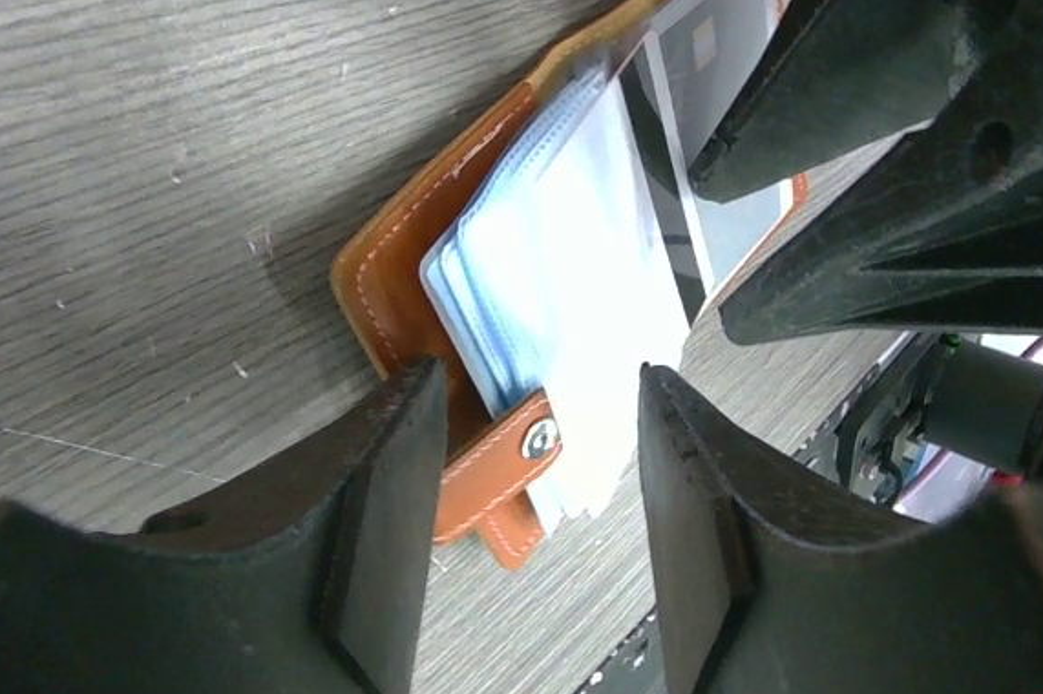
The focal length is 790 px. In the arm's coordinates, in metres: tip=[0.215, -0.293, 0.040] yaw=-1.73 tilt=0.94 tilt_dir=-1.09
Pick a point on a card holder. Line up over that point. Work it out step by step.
Card holder: at (382, 298)
Spot straight below the gripper: (509, 362)
Gap right in the image: about -0.019 m
Gap up in the image: about 0.016 m
Image right, in the arm's axes = (cos(yaw), sin(yaw)) = (cos(-1.73), sin(-1.73)) = (-0.159, -0.987)
Image up, in the arm's axes = (-sin(yaw), cos(yaw)) = (0.987, -0.159)
Move = gap right * image right + gap up * image up = -0.019 * (-0.159, -0.987) + 0.016 * (0.987, -0.159) = (0.019, 0.016) m
New position = tip + move = (0.215, -0.293) + (0.019, 0.016) = (0.234, -0.277) m
Distance to move = sqrt(0.019^2 + 0.016^2) = 0.025 m
Lined up before the move (within 0.02 m)? 0.025 >= 0.02, so no
